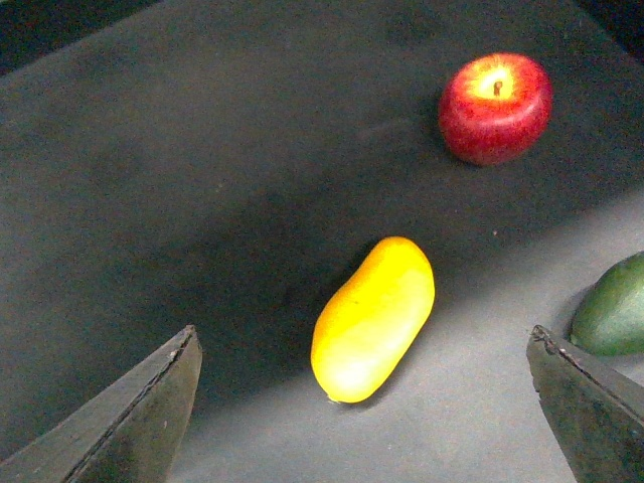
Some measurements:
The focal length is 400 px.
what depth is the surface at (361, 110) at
~0.369 metres
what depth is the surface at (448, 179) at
~0.328 metres
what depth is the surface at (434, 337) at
~0.287 metres
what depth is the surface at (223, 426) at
~0.293 metres
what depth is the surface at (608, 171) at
~0.304 metres
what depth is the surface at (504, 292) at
~0.289 metres
